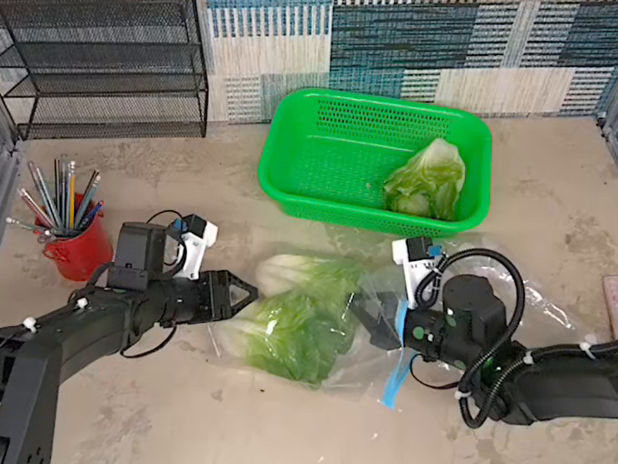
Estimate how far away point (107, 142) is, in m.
1.208
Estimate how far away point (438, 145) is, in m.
1.088
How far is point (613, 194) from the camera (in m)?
1.127
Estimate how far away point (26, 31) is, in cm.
108.9
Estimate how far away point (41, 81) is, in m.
1.160
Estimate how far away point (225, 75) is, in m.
1.176
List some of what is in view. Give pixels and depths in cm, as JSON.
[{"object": "black wire mesh shelf", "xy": [77, 42], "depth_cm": 110.8}]
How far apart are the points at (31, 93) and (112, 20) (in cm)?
22.3
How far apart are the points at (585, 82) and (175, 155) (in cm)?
79.2
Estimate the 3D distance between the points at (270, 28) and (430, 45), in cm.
29.1
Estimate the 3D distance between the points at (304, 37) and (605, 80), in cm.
58.5
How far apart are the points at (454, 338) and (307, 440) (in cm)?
25.9
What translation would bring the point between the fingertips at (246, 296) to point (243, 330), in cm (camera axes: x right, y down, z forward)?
0.0, 3.8, -5.4
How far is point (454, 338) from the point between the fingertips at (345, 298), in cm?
18.5
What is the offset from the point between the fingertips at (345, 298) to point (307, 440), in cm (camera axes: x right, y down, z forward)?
-5.4, 18.5, -3.4
